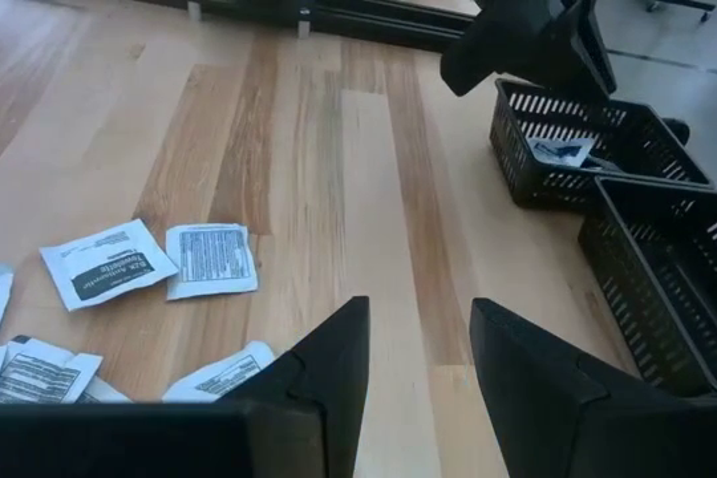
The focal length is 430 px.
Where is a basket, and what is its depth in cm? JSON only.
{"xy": [637, 145], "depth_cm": 39.4}
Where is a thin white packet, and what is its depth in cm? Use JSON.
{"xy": [210, 254], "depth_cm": 25.2}
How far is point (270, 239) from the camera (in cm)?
27.2
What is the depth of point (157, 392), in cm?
20.0
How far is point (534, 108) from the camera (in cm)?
37.9
